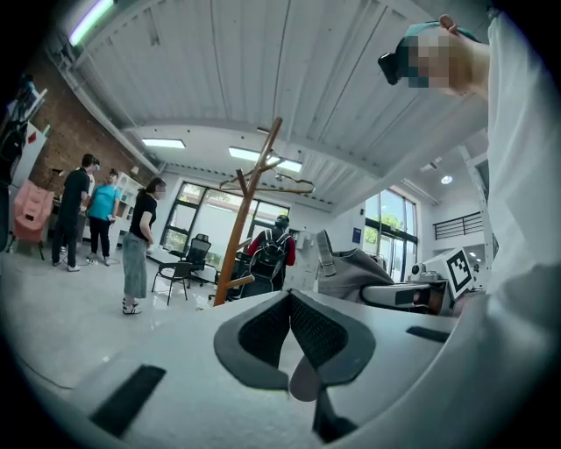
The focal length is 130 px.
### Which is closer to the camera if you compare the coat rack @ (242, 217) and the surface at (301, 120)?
the coat rack @ (242, 217)

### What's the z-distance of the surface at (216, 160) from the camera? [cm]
290.9 cm

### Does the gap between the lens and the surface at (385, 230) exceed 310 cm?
yes

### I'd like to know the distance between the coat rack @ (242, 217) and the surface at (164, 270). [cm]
233.3 cm

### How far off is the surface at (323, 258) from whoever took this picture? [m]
0.239 m

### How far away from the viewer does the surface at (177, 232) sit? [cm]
329.5 cm

